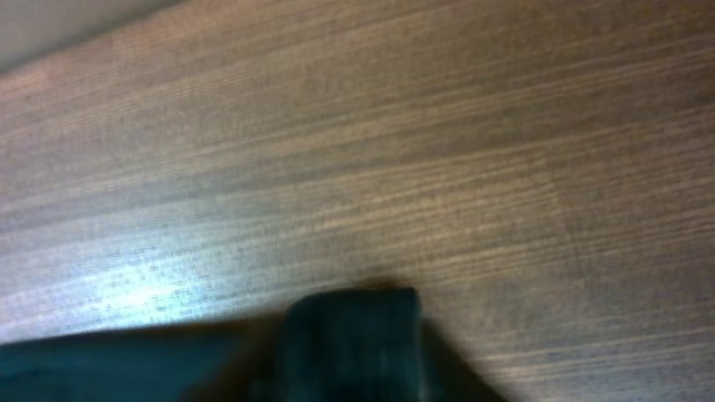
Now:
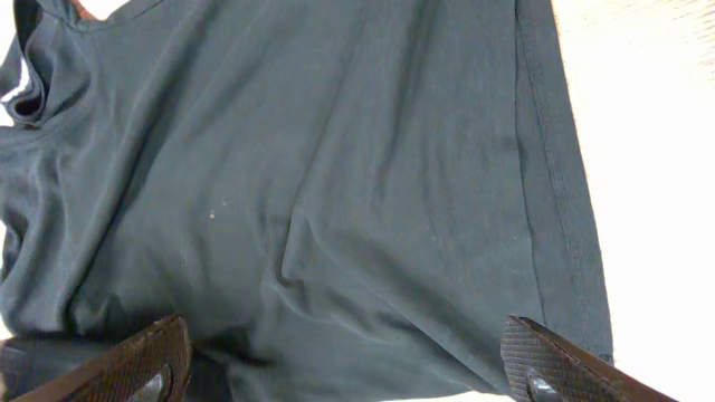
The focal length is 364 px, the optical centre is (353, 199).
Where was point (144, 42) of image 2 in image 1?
out of view
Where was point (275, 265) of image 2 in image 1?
out of view
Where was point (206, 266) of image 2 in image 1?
out of view
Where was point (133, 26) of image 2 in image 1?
out of view
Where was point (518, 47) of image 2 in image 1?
out of view
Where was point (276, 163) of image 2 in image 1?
out of view
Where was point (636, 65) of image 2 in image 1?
out of view
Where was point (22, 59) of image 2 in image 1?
out of view
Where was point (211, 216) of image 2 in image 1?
out of view
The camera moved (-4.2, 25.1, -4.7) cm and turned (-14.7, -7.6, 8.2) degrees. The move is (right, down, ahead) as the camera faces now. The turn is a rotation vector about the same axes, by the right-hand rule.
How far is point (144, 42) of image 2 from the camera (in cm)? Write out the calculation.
Same point in image 1: out of view, so can't triangulate
Depth by eye ≈ 32.6 cm
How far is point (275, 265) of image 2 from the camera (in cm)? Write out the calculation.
Same point in image 1: out of view, so can't triangulate
Depth by eye ≈ 32.2 cm
